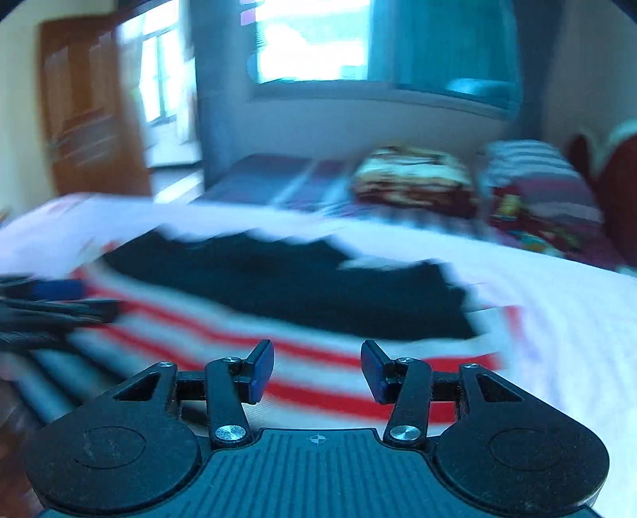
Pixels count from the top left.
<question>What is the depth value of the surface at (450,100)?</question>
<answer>1.37 m.</answer>
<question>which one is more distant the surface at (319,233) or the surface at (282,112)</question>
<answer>The surface at (282,112).</answer>
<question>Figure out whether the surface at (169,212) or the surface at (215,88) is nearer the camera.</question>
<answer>The surface at (169,212).</answer>
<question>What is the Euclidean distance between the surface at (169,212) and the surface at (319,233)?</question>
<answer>0.25 m.</answer>
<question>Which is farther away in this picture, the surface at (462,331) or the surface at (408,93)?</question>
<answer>The surface at (408,93).</answer>
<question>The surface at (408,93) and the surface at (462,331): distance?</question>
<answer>1.67 m.</answer>
